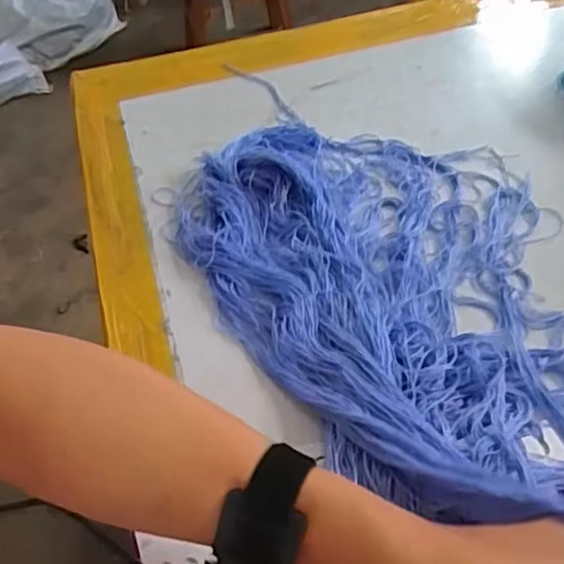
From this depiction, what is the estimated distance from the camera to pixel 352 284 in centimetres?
48.8

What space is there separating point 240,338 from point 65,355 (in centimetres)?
19.1

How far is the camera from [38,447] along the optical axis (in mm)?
284

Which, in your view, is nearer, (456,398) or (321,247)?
(456,398)

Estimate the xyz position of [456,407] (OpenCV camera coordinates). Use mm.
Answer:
(110, 81, 418)

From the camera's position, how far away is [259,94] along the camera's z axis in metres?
0.689

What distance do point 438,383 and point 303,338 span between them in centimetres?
9.6

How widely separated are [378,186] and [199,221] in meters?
0.162

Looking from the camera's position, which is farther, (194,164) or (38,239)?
(38,239)

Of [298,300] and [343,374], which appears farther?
[298,300]

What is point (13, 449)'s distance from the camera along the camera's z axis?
11.08 inches

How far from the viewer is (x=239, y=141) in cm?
61.5

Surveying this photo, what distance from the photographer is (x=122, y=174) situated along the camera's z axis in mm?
616

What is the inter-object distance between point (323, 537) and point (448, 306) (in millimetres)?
258

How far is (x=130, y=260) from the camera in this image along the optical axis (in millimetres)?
532

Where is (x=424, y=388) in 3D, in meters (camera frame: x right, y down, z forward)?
(0.090, 0.068, 0.420)

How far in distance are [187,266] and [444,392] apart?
228 mm

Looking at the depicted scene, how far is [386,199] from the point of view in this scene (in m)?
0.570

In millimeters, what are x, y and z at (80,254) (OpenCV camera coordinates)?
(-485, -66, 1527)

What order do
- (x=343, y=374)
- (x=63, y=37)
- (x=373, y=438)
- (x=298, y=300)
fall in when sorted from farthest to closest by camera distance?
(x=63, y=37) → (x=298, y=300) → (x=343, y=374) → (x=373, y=438)

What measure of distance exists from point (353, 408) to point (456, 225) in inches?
8.31

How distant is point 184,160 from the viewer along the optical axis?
626 millimetres

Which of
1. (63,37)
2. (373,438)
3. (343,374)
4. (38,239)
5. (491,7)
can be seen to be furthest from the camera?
(63,37)
